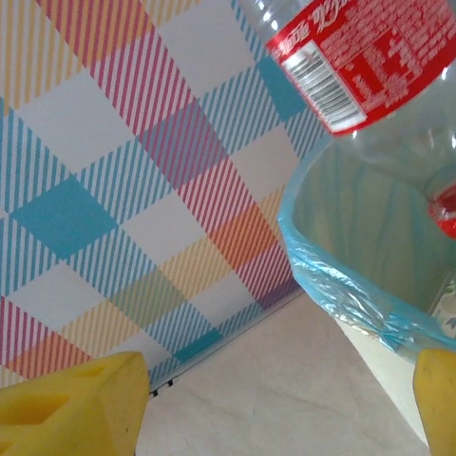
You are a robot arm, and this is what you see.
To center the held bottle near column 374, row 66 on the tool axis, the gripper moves thirty-two millimetres to the right and sixty-six millimetres up.
